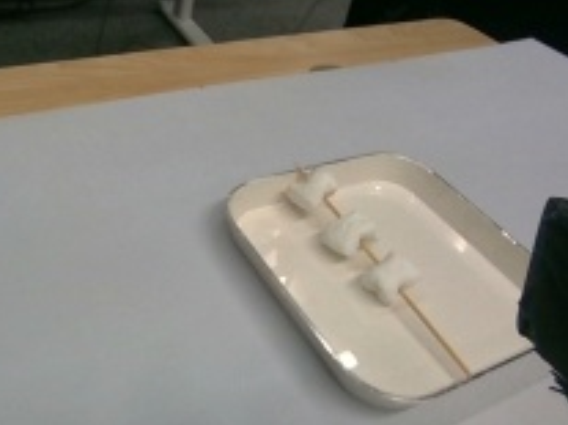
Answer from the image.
1. Tell me the distance between the spot at 396,349 and the spot at 448,72. (Unit: inches) Leave out the unit.
13.2
2. please estimate depth for the spot at 561,239
(Unit: inches) Leave out the unit.
3.4
3. Which one is closer up, the spot at 519,146 or the spot at 207,182?
spot at 207,182
4. What's the camera's distance to the spot at 396,349? (Unit: inches) Leave out the unit.
12.0
5. What's the camera's distance to the spot at 69,47? (Unit: inches) Leave out the unit.
65.8
6. Distance of the spot at 448,72 from the lens? (Unit: inches) Leave out the unit.
22.2
7. Looking at this photo, what's the depth of the spot at 37,324? (Unit: inches) Leave out the unit.
10.2
8. How far is the spot at 37,324 located from the spot at 561,239? (Unit: inches) Leave out the unit.
9.2
